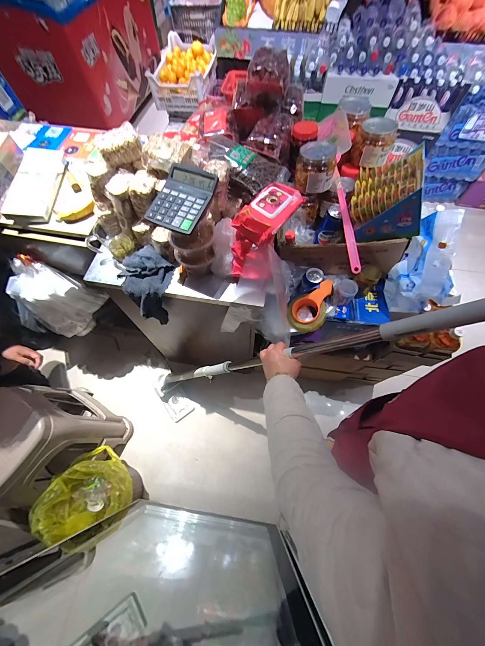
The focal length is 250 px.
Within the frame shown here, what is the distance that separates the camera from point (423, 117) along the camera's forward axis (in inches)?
55.24

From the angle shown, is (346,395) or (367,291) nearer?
(367,291)

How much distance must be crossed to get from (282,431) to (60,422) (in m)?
0.835

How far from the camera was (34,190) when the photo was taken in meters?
0.741

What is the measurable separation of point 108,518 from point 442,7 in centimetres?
248.8

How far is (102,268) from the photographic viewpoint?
694mm

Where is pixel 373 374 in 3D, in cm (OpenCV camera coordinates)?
(61.3, 24.3, 116.8)

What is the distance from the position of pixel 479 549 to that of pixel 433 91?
1.952 metres

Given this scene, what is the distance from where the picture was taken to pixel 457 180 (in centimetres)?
166.7

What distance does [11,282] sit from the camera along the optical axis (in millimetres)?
829

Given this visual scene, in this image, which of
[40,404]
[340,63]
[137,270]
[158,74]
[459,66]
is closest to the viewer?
[137,270]

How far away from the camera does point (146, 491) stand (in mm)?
1102

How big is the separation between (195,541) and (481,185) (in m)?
2.592

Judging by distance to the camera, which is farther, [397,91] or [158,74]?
[158,74]

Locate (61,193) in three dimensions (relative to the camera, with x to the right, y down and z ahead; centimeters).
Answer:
(-57.2, -41.0, 78.9)

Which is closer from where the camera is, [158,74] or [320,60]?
[320,60]

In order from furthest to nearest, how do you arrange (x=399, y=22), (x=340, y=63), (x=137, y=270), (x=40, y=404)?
(x=340, y=63) → (x=399, y=22) → (x=40, y=404) → (x=137, y=270)

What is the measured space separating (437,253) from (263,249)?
47.0 cm

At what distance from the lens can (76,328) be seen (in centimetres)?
107.1

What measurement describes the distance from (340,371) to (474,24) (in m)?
1.683

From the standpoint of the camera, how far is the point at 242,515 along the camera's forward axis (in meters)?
1.060

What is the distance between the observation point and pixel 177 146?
56.2 cm

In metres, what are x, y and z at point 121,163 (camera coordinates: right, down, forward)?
(-0.288, -0.380, 0.595)
